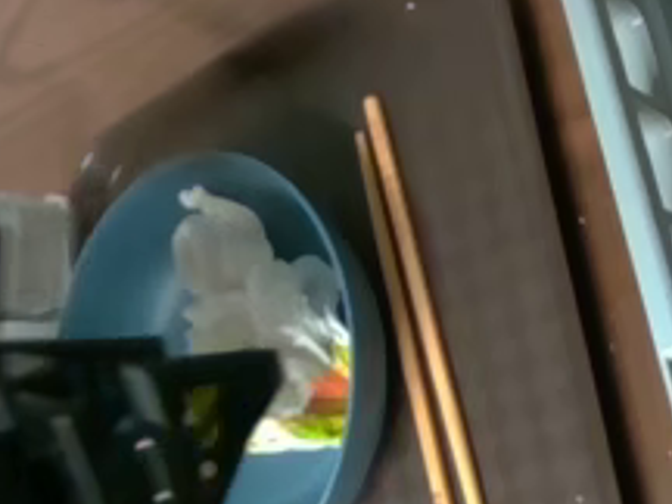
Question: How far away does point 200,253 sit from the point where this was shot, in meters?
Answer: 0.493m

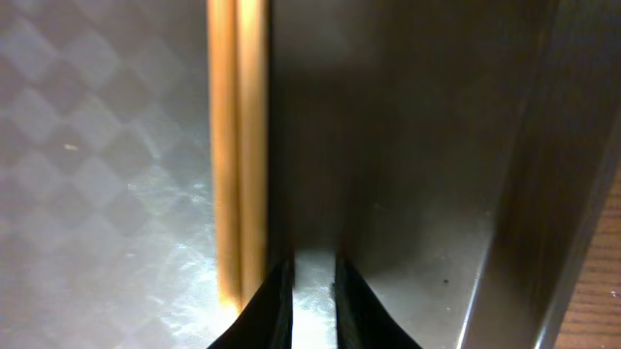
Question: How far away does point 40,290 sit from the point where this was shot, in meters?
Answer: 0.102m

